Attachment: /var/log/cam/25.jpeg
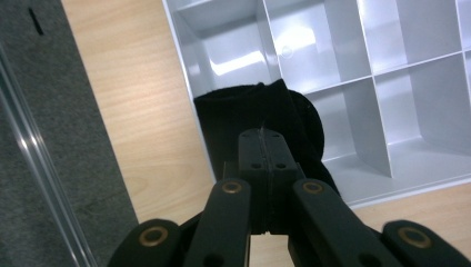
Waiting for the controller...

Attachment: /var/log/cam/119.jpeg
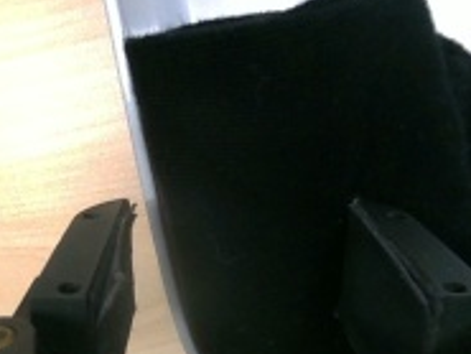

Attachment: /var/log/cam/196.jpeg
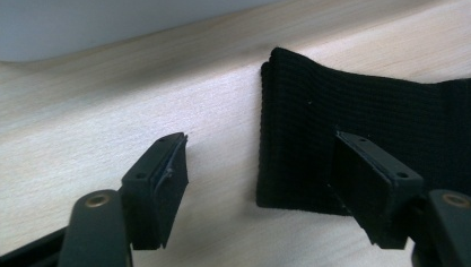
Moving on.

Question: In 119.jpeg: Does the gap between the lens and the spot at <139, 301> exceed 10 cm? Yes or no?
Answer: yes

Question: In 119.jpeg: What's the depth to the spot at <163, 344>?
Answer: approximately 19.9 cm

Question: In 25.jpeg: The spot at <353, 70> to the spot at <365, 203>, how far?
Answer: approximately 10.2 cm

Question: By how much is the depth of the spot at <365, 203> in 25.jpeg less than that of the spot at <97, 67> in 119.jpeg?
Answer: 3.5 cm

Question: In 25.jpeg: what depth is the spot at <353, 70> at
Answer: approximately 18.9 cm

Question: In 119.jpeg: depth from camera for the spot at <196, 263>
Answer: approximately 10.9 cm

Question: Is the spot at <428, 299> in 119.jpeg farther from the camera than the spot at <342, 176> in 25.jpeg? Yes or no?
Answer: no

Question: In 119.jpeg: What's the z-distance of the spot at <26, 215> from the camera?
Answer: approximately 19.5 cm

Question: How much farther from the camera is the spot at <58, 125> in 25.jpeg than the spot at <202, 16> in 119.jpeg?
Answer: 68.0 cm

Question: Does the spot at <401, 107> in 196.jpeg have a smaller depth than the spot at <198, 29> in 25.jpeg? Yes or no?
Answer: yes

